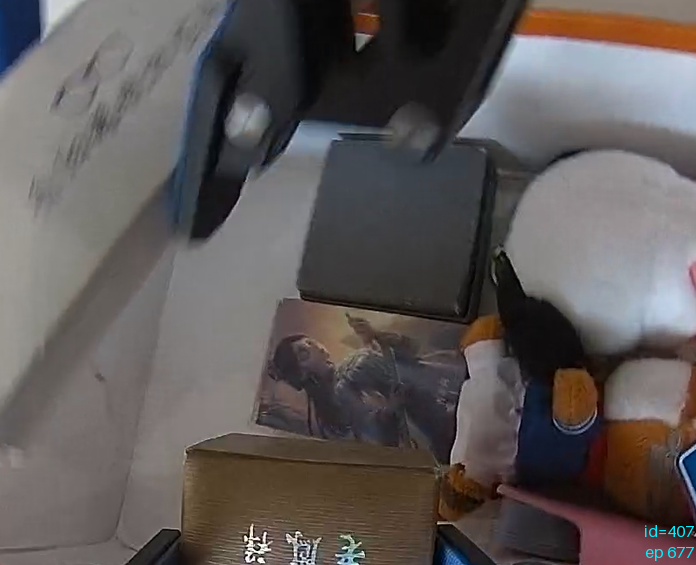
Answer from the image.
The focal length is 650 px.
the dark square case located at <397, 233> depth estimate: 0.273 meters
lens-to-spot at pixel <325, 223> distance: 0.286 meters
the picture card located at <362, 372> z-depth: 0.281 meters
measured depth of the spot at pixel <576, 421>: 0.211 meters
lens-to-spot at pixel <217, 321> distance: 0.328 meters
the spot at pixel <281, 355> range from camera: 0.294 meters
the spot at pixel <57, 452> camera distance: 0.282 meters
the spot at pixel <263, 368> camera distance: 0.303 meters
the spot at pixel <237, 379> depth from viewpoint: 0.316 meters
